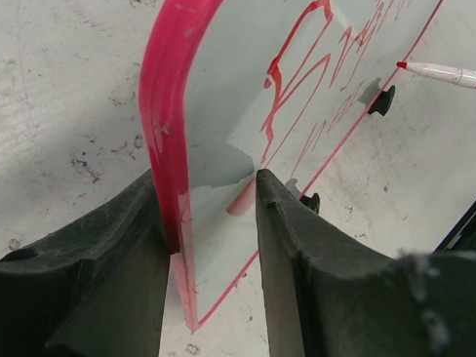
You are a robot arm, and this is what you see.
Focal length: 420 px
the marker from gripper fingertips: 15.8 cm.
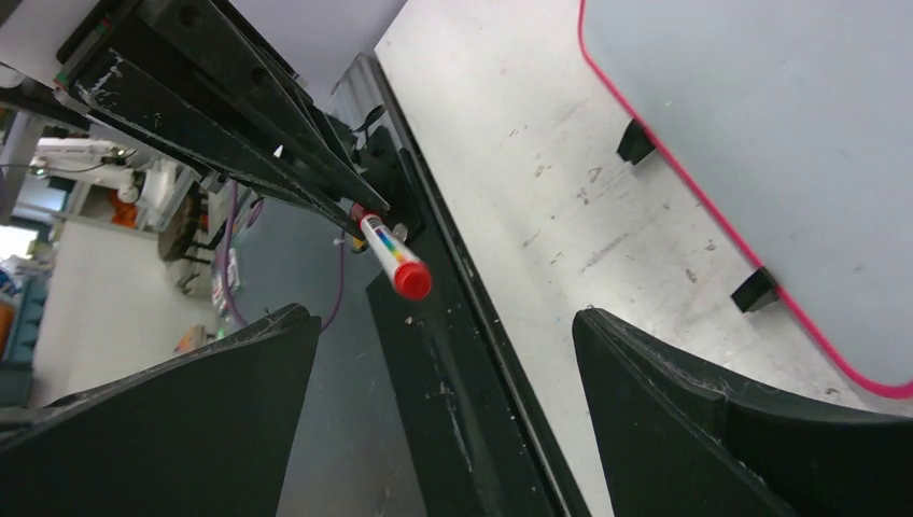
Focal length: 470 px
the marker from gripper fingertips: 2.3 cm.
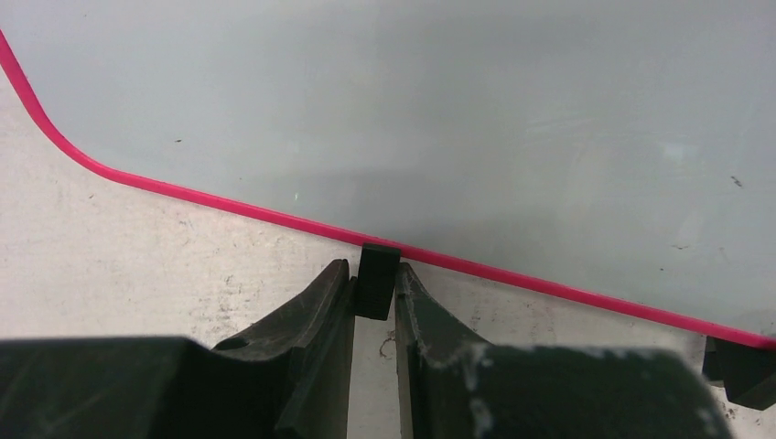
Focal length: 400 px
the glossy whiteboard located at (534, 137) from gripper fingertips: 9.2 cm.
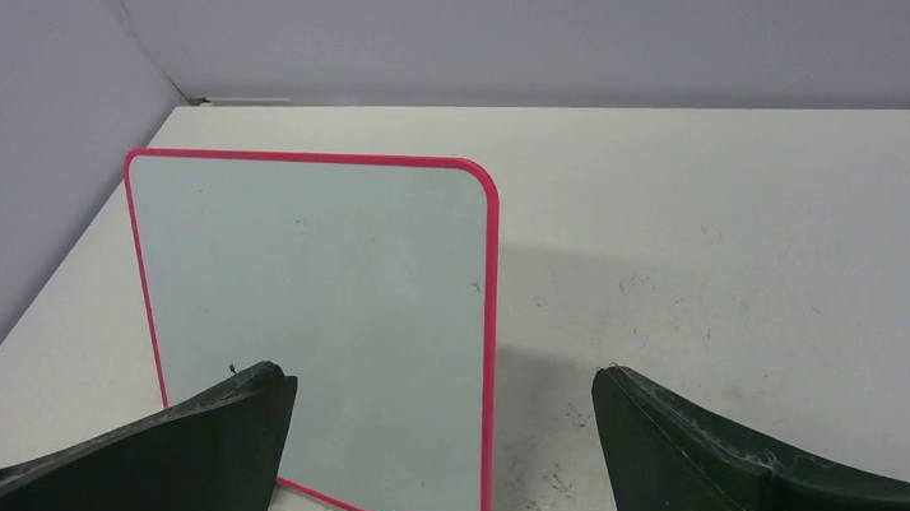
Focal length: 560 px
the glossy whiteboard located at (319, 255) from gripper fingertips: 25.4 cm.
